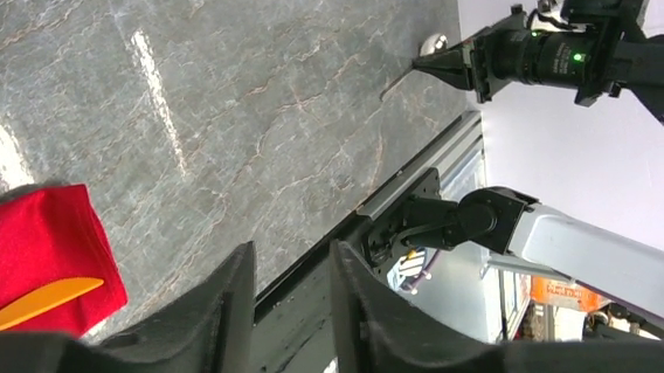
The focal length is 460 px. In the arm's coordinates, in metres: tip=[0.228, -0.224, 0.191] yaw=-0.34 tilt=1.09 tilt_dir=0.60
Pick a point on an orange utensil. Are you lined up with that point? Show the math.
Orange utensil: pixel (41, 301)
Spot straight below the gripper: (78, 210)
Error right in the image ≈ -0.020 m
Error up in the image ≈ -0.048 m
Image right, in the arm's axes = (cos(yaw), sin(yaw)) = (cos(-0.34), sin(-0.34)) = (0.943, -0.333)
Image up, in the arm's axes = (-sin(yaw), cos(yaw)) = (0.333, 0.943)
Move = error right * image right + error up * image up = -0.020 * (0.943, -0.333) + (-0.048) * (0.333, 0.943) = (-0.035, -0.039) m
New position = tip + move = (0.228, -0.224) + (-0.035, -0.039) = (0.193, -0.263) m
Length of the move = sqrt((-0.035)^2 + (-0.039)^2) = 0.052 m
Lined up (within 0.02 m)? 0.052 >= 0.02, so no
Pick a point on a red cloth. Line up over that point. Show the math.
Red cloth: pixel (41, 237)
Spot straight below the gripper: (78, 210)
Error right in the image ≈ -0.017 m
Error up in the image ≈ -0.014 m
Image right, in the arm's axes = (cos(yaw), sin(yaw)) = (cos(-0.34), sin(-0.34)) = (0.943, -0.333)
Image up, in the arm's axes = (-sin(yaw), cos(yaw)) = (0.333, 0.943)
Move = error right * image right + error up * image up = -0.017 * (0.943, -0.333) + (-0.014) * (0.333, 0.943) = (-0.021, -0.008) m
New position = tip + move = (0.228, -0.224) + (-0.021, -0.008) = (0.207, -0.232) m
Length of the move = sqrt((-0.021)^2 + (-0.008)^2) = 0.022 m
Lined up before moving (within 0.02 m)? 0.022 >= 0.02, so no
